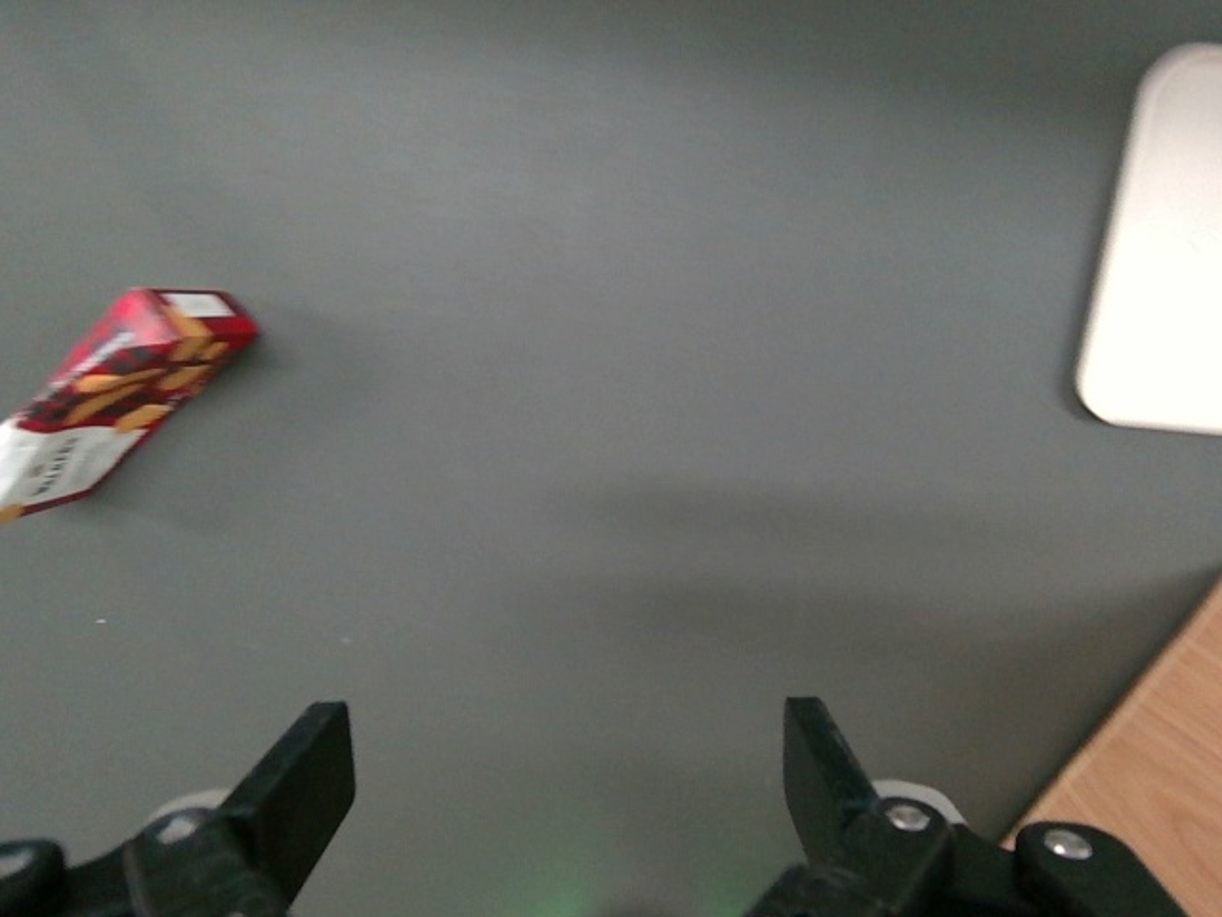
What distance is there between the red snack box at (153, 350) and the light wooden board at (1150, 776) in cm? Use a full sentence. The red snack box at (153, 350) and the light wooden board at (1150, 776) are 79.0 centimeters apart.
